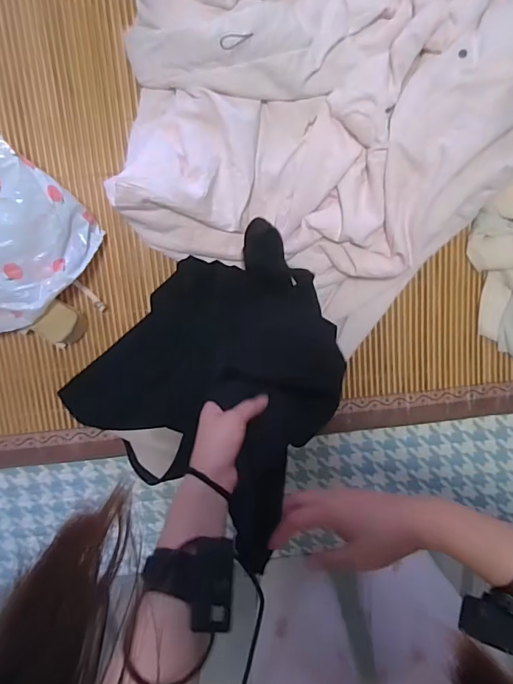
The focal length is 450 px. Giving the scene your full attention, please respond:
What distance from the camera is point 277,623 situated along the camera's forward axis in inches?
25.12

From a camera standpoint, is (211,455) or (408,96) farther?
(408,96)

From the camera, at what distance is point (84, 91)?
0.619 metres

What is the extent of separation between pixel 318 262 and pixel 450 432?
352 mm

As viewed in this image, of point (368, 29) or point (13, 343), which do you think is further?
point (13, 343)

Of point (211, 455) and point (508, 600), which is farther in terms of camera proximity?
point (211, 455)

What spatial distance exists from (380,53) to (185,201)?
311 millimetres

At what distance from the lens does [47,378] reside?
0.685 m

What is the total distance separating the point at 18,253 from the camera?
1.903ft

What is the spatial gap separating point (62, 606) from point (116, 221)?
0.535 metres

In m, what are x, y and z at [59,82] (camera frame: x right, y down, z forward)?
(-0.273, -0.359, 0.621)

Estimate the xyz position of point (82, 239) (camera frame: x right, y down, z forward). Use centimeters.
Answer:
(-23.5, -13.8, 60.5)

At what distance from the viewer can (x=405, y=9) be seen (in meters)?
0.564

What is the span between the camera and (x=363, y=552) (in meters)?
0.393

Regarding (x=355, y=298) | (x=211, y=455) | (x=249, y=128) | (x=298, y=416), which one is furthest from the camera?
(x=355, y=298)

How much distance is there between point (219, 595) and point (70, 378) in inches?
17.16

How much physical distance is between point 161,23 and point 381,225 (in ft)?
1.201

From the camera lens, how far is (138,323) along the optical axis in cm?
65.5

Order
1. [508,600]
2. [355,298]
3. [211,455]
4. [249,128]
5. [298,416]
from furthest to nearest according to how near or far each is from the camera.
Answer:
[355,298] → [249,128] → [298,416] → [211,455] → [508,600]

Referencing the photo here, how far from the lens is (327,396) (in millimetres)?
537

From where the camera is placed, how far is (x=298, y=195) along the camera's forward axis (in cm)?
60.0

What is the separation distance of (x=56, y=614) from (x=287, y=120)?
0.595m

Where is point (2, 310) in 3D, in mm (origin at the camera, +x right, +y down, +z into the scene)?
(-340, -42, 601)
